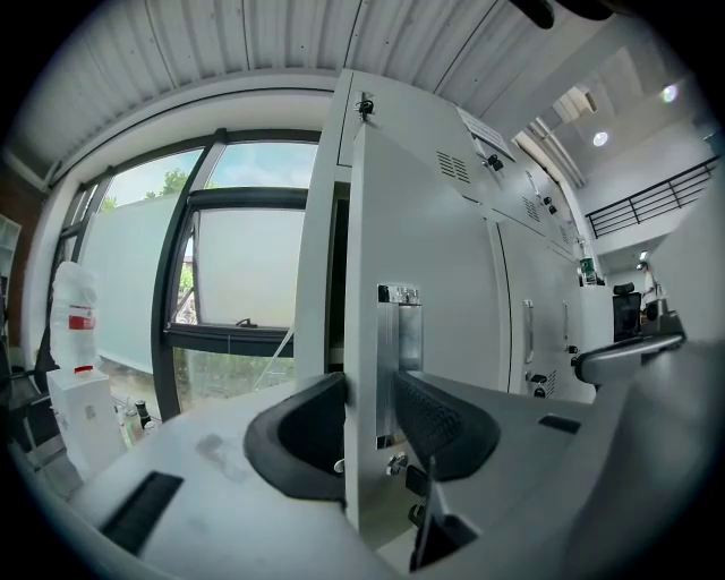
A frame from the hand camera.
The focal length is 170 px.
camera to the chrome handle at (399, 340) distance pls Roughly 10.6 cm.
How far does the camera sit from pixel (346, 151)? It's about 20.5 cm away.
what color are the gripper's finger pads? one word Black
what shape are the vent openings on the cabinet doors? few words Narrow horizontal slots
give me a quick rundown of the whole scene A fisheye view of an indoor space with a bank of light gray metal cabinets, one with its door swung open between the gripper's fingers. To the left are large dark-framed windows and a white water dispenser with a big bottle on top. On the right the room opens up to an office chair and an upper level with a railing.
